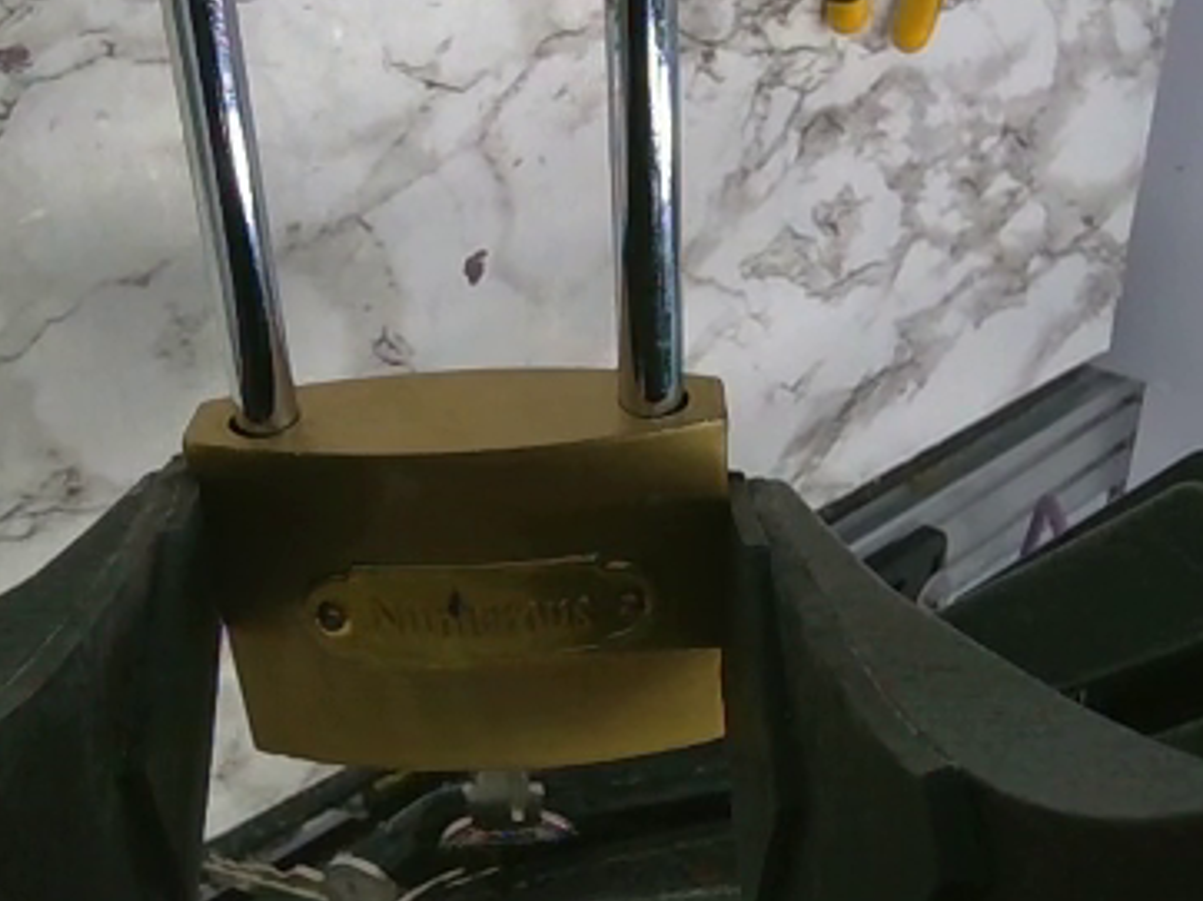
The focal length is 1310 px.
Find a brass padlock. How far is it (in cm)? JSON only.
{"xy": [466, 560], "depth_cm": 13.8}
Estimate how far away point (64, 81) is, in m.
0.258
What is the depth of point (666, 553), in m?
0.139
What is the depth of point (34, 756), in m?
0.083
